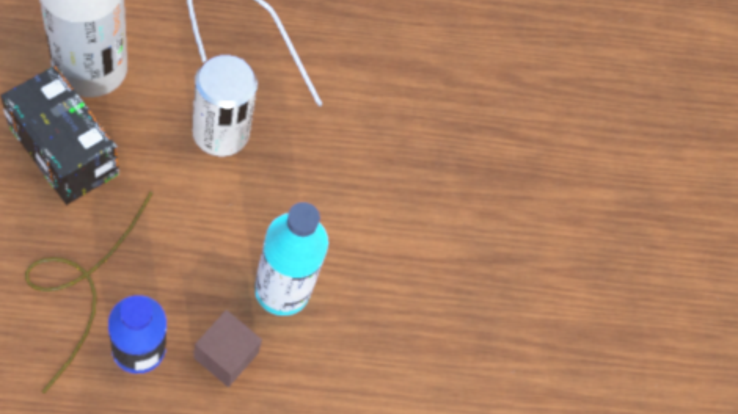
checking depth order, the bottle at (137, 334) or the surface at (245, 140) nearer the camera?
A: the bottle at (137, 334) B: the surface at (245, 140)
A
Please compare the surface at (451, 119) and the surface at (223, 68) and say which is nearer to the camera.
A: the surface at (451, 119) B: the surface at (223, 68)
B
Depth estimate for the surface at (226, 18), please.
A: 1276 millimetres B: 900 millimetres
A
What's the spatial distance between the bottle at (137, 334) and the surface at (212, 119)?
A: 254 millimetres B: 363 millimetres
A
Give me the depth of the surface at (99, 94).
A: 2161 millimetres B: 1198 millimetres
B
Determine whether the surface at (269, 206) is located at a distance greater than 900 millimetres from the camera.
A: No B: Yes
B
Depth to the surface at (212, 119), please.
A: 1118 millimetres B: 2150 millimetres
A
